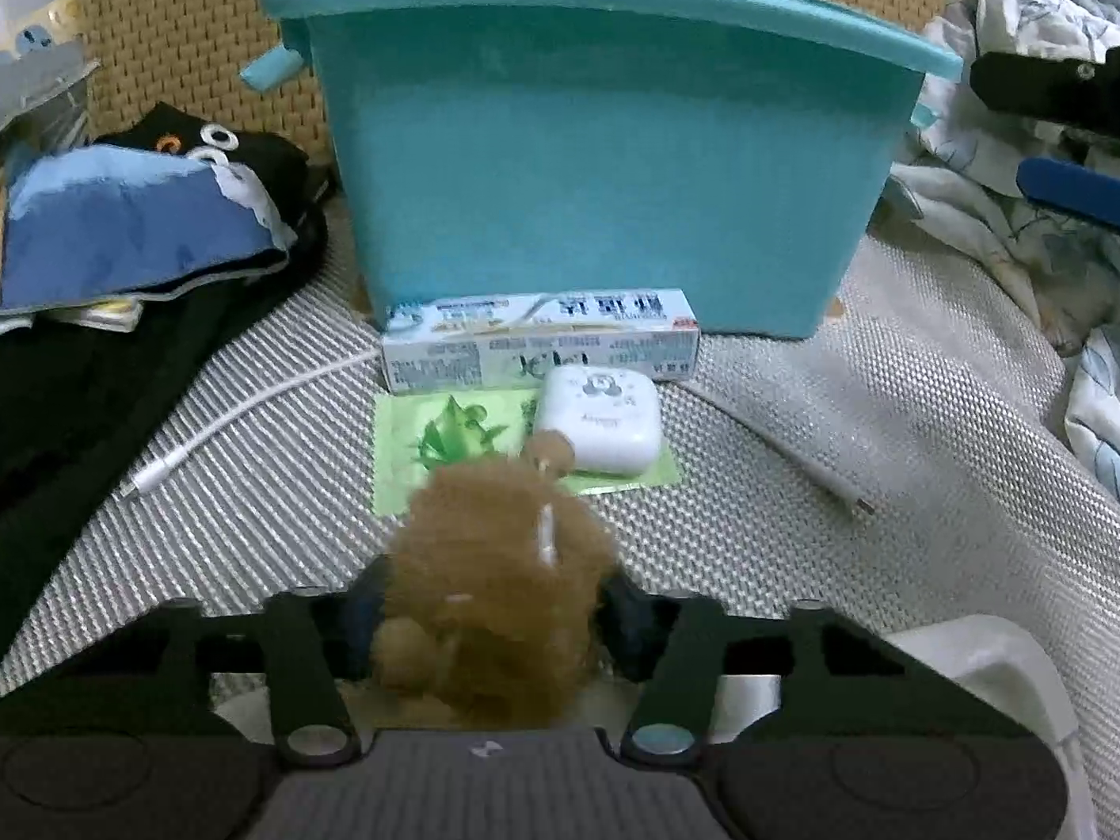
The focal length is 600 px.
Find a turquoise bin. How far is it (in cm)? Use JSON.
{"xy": [536, 124], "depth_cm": 17.9}
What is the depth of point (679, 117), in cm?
17.5
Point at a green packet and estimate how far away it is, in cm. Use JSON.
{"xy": [417, 431], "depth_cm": 21.5}
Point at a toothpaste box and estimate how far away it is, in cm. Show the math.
Location: (457, 341)
Endpoints: (382, 347), (699, 331)
Size in the image = sqrt((699 - 382)**2 + (347 - 331)**2) = 317 px
Real size ~ 12.0 cm
Distance from the camera = focal length * real size / size in the image = 600 * 12.0 / 317 = 22.7 cm
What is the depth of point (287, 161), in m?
0.335
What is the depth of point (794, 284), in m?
0.231
